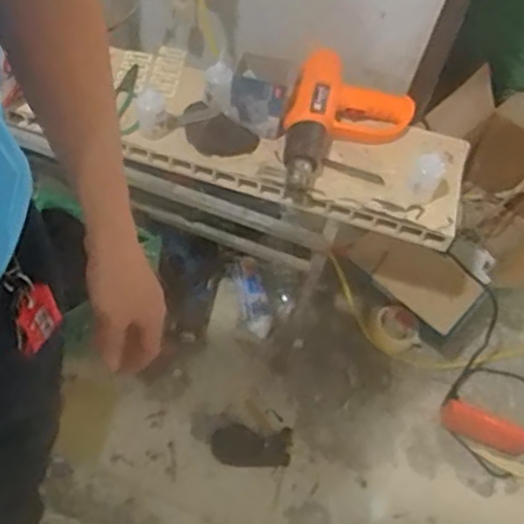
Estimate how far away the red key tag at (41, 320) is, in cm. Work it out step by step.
Endpoints: (31, 283), (41, 349)
True size ≈ 6.6 cm
Size in pixels = sqrt((41 - 31)^2 + (349 - 283)^2) = 67 px
Focal length ≈ 680 px
Distance from the camera = focal length * true size / size in pixels = 680 * 6.6 / 67 = 67.0 cm
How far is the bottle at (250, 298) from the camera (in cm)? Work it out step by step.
Endpoints: (245, 257), (262, 339)
True size ≈ 18.2 cm
Size in pixels = sqrt((262 - 245)^2 + (339 - 257)^2) = 84 px
Distance from the camera = focal length * true size / size in pixels = 680 * 18.2 / 84 = 147.3 cm
